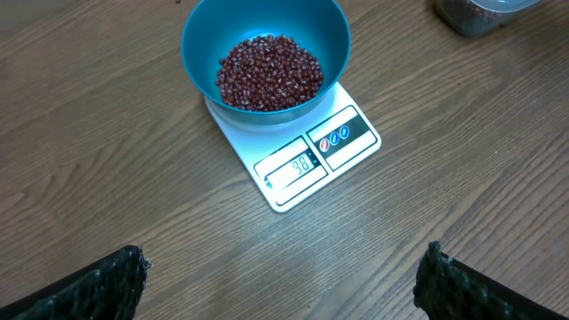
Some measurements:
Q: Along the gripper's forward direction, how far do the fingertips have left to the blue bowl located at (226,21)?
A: 0.290 m
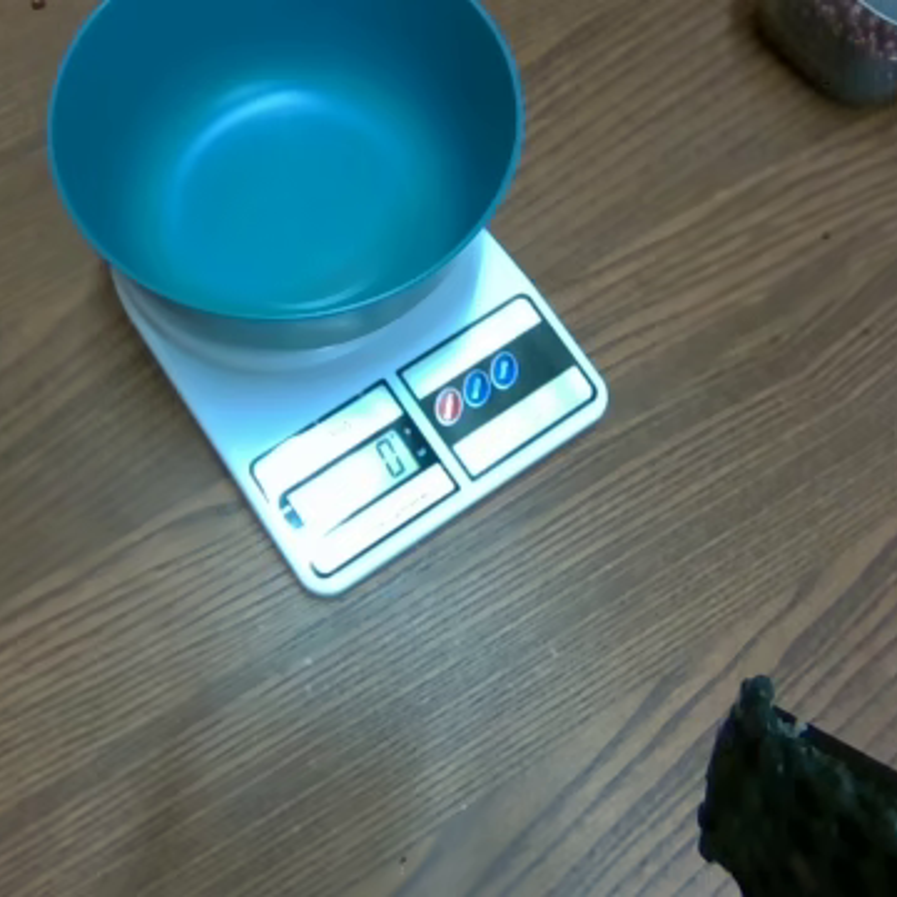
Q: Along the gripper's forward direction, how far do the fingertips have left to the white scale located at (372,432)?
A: 0.229 m
